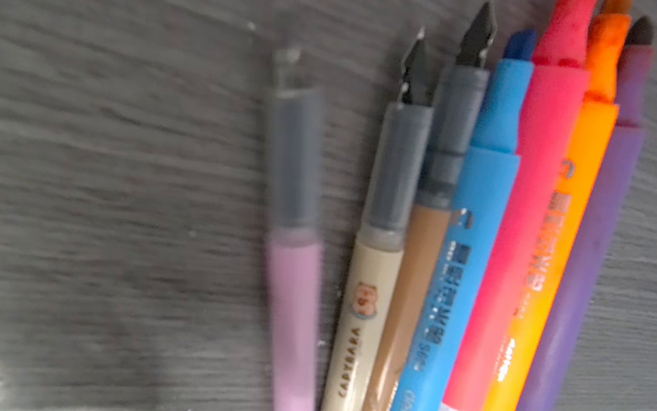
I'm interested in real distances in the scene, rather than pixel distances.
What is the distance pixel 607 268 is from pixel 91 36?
18.7cm

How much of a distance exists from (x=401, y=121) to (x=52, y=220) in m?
0.078

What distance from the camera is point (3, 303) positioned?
0.077 meters

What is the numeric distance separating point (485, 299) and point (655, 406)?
0.579 ft

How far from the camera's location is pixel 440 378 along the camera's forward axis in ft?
0.430

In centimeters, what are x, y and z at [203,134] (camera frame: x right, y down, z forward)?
(-2.6, -1.4, 9.0)

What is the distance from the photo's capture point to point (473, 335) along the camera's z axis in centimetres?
13.4

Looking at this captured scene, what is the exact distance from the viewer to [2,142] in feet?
0.233

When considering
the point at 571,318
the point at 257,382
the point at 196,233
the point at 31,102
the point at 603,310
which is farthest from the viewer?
the point at 603,310

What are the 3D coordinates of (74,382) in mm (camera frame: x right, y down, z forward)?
(-57, 37, 89)

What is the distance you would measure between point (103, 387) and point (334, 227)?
0.217 feet

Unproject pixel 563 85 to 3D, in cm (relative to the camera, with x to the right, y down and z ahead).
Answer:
(5.5, -2.7, 12.2)

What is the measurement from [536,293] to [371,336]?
0.054m

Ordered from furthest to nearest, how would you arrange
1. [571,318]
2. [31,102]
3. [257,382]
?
1. [571,318]
2. [257,382]
3. [31,102]

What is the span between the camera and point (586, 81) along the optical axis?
0.124 meters

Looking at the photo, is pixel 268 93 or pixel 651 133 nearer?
pixel 268 93

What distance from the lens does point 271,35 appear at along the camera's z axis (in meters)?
0.093

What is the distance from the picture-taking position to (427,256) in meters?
0.119

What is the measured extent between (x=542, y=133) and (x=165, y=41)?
9.4 cm

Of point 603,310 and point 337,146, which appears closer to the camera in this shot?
point 337,146

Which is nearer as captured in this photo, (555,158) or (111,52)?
(111,52)

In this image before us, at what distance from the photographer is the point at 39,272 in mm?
79

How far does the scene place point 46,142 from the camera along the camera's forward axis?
0.075 m
